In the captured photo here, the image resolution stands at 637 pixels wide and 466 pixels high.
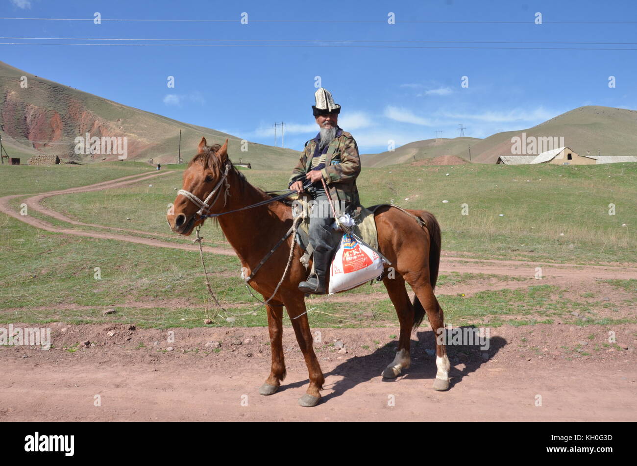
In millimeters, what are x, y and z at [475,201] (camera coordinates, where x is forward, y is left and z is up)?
(29844, -10983, 2193)

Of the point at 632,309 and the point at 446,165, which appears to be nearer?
the point at 632,309

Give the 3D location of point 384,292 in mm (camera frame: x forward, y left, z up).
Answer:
(10883, -1681, -1524)

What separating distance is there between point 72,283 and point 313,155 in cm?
912

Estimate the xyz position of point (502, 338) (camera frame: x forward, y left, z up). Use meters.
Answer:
(7.11, -3.07, -1.76)

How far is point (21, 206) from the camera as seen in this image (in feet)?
81.8

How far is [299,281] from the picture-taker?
539 centimetres

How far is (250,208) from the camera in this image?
5215mm

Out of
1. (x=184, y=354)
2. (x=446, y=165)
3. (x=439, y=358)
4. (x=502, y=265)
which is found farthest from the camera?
(x=446, y=165)

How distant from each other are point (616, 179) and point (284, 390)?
140ft

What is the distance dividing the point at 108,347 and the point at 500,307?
7611 mm

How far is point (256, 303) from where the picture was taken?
985cm

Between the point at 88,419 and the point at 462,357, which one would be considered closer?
the point at 88,419

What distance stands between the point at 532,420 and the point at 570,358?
2369mm

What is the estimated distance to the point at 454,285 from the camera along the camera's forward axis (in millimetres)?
11266

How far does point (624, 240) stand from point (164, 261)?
1891cm

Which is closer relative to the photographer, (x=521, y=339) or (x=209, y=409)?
(x=209, y=409)

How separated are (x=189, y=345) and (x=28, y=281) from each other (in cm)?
748

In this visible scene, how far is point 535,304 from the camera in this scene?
916cm

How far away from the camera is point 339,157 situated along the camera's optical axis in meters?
5.55

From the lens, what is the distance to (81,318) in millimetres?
8336

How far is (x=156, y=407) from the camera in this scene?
16.5 ft

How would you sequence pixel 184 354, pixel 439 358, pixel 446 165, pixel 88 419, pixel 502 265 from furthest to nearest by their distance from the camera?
pixel 446 165
pixel 502 265
pixel 184 354
pixel 439 358
pixel 88 419
